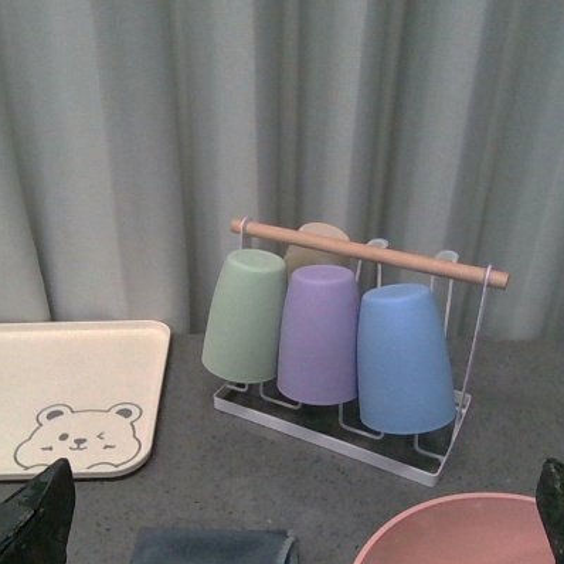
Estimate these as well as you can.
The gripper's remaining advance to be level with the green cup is 367 millimeters.
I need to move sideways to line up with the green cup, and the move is 8 millimeters left.
